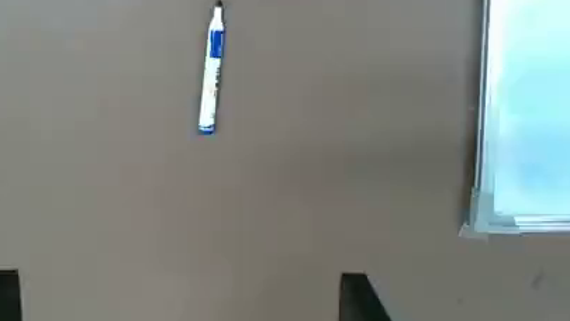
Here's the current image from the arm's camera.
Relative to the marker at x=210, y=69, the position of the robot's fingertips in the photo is lower.
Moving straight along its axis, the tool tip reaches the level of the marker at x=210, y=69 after 0.411 m.
